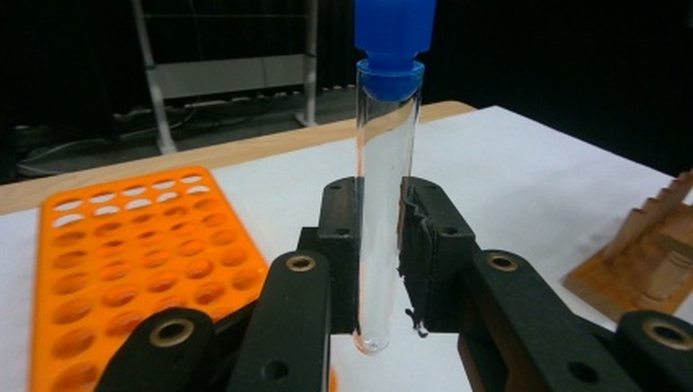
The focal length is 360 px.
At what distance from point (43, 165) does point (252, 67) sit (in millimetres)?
998

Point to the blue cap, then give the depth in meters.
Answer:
(393, 36), 0.058 meters

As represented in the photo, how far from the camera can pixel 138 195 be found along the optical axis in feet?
0.938

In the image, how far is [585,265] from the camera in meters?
0.313

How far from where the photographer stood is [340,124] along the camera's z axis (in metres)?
0.599

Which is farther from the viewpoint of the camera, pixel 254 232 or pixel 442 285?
pixel 254 232

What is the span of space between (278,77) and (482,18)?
1.028m

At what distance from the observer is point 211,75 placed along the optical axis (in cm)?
164.2

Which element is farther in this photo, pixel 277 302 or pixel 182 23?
pixel 182 23

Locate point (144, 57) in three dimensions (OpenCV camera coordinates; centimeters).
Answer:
(-81.7, -56.1, 142.5)

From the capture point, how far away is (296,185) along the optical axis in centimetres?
40.3

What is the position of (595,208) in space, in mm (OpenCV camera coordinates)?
(295, 14, 417)

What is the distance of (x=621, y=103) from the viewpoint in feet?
2.859

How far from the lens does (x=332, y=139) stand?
21.63 inches

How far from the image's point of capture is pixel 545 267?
327mm

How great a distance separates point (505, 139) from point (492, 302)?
0.558 meters

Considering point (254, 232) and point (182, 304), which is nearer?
point (182, 304)

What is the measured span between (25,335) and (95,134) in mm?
1577
